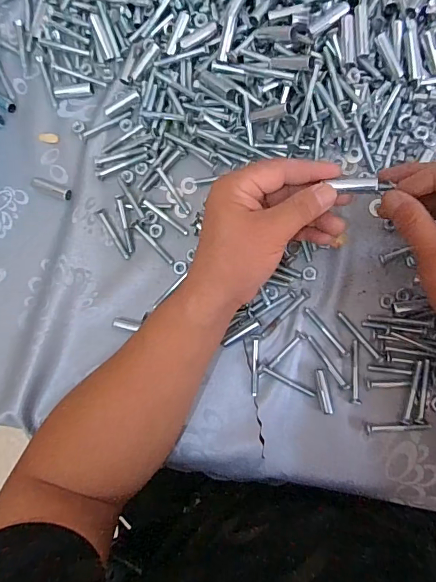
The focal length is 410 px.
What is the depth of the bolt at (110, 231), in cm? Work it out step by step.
Opposite edges: (99, 210), (129, 258)
Physical size ≈ 5.6 cm
Size in the image = √((129 − 99)² + (258 − 210)²) = 57 px
Depth = focal length × physical size / size in the image = 410 × 5.6 / 57 = 40.3 cm
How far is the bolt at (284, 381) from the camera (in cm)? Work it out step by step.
Opposite edges: (258, 368), (316, 394)
Physical size ≈ 5.7 cm
Size in the image = √((316 − 258)² + (394 − 368)²) = 64 px
Depth = focal length × physical size / size in the image = 410 × 5.7 / 64 = 36.5 cm
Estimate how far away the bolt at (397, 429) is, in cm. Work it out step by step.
Opposite edges: (364, 429), (429, 426)
Physical size ≈ 5.7 cm
Size in the image = √((429 − 364)² + (429 − 426)²) = 65 px
Depth = focal length × physical size / size in the image = 410 × 5.7 / 65 = 36.0 cm
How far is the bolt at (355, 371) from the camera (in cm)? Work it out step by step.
Opposite edges: (355, 339), (355, 404)
Physical size ≈ 5.8 cm
Size in the image = 404 − 339 = 65 px
Depth = focal length × physical size / size in the image = 410 × 5.8 / 65 = 36.6 cm
